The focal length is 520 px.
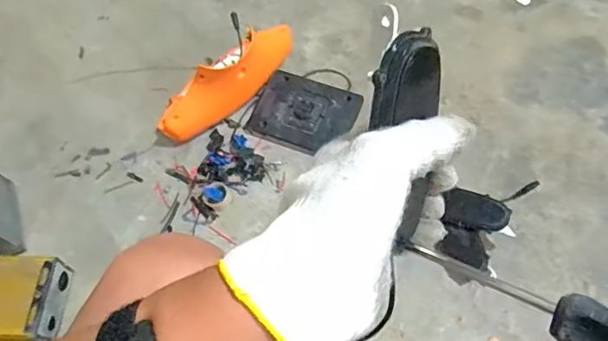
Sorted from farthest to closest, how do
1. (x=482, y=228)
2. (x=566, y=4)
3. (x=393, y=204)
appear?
(x=566, y=4)
(x=482, y=228)
(x=393, y=204)

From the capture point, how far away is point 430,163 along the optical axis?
0.861ft

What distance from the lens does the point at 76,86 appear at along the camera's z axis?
95.9cm

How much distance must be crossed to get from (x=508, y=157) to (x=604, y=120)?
0.604 ft

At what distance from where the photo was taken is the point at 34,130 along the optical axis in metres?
0.924

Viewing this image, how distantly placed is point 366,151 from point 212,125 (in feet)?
2.344

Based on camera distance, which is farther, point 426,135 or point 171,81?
point 171,81

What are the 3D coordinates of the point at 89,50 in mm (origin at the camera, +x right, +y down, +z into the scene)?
(-415, -232, 1011)

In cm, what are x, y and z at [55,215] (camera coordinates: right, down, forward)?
(-41.0, 7.4, 86.3)

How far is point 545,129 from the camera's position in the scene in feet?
2.879

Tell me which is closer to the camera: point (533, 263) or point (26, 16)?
point (533, 263)

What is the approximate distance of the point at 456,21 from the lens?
3.249ft

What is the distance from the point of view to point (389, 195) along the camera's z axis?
0.816 ft

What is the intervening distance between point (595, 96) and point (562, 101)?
0.058 meters

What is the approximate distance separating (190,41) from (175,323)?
86.4 centimetres

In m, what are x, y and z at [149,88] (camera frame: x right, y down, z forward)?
(-0.291, -0.154, 0.982)

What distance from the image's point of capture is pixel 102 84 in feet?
3.171

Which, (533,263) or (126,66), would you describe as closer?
(533,263)

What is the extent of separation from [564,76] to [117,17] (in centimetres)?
86.0

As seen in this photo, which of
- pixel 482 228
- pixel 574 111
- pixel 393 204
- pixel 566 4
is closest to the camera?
pixel 393 204

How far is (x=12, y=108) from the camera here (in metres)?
0.940

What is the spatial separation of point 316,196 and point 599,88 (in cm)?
86.7

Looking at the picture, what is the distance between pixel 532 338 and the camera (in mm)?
749
